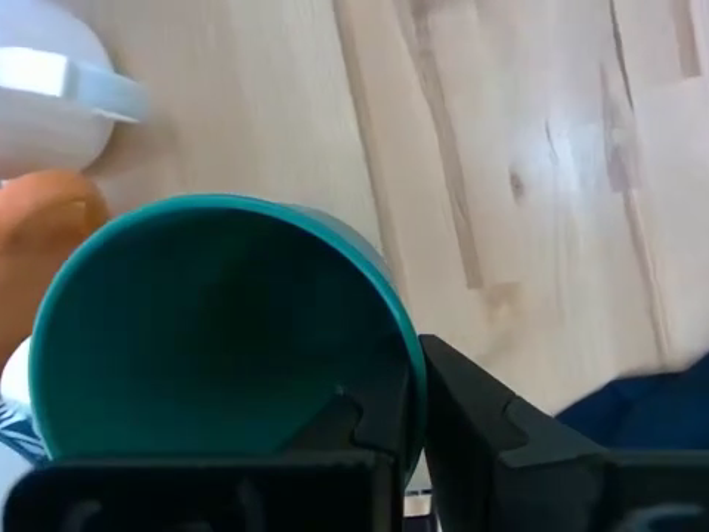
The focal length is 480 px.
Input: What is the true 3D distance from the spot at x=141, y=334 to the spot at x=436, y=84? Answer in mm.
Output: 289 millimeters
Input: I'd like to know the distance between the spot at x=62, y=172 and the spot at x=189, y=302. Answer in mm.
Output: 85 millimeters
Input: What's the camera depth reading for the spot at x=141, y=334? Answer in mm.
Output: 116 millimeters
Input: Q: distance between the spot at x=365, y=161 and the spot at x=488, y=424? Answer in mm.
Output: 162 millimeters
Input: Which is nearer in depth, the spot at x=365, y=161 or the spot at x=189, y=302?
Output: the spot at x=189, y=302
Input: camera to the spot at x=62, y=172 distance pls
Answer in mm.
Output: 172 millimeters
